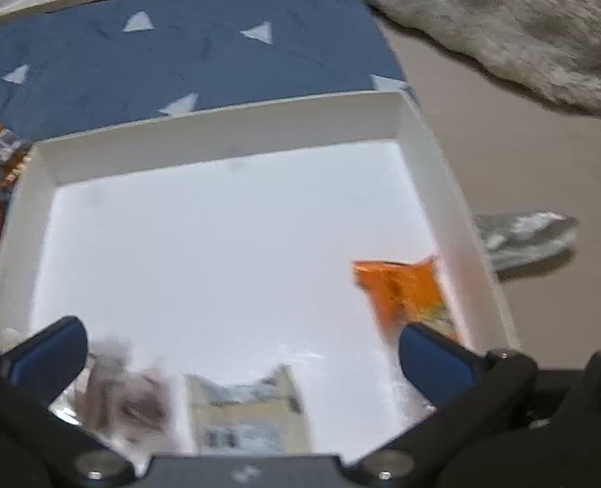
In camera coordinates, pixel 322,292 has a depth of 0.34 m.
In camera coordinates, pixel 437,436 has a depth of 0.07 m.
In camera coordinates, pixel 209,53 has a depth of 0.49 m.
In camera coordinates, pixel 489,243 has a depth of 0.36 m.
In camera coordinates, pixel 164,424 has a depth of 0.28 m.
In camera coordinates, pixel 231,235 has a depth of 0.37 m.
